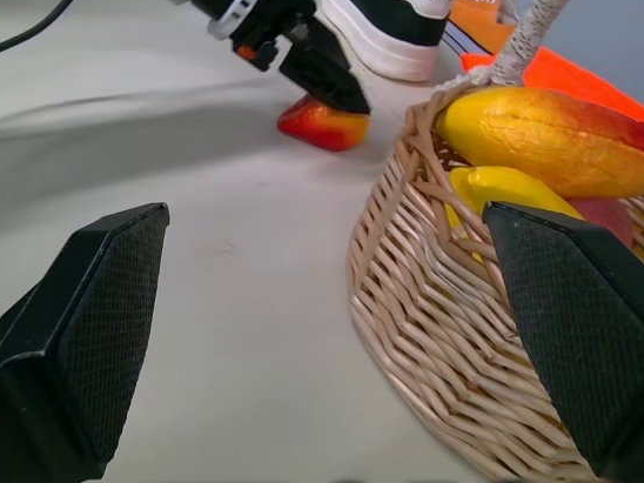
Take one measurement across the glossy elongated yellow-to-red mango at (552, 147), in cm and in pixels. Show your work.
True size ≈ 4.4 cm
Endpoints: (543, 181), (568, 97)
Size in the image = √((568 - 543)² + (181 - 97)²) = 88 px
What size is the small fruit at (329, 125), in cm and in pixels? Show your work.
True size ≈ 6.5 cm
Endpoints: (286, 111), (364, 138)
Size in the image = √((364 - 286)² + (138 - 111)²) = 83 px
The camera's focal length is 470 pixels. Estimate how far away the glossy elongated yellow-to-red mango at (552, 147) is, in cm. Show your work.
Depth = focal length × true size / size in the image = 470 × 4.4 / 88 = 23.5 cm
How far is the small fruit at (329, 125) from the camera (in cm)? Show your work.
Depth = focal length × true size / size in the image = 470 × 6.5 / 83 = 36.8 cm
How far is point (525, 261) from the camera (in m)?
0.087
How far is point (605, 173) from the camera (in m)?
0.224
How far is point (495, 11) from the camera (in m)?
0.601
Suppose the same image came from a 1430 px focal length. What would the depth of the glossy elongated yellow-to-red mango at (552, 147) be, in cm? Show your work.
Depth = focal length × true size / size in the image = 1430 × 4.4 / 88 = 71.5 cm
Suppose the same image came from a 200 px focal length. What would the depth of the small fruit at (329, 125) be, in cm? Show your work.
Depth = focal length × true size / size in the image = 200 × 6.5 / 83 = 15.7 cm
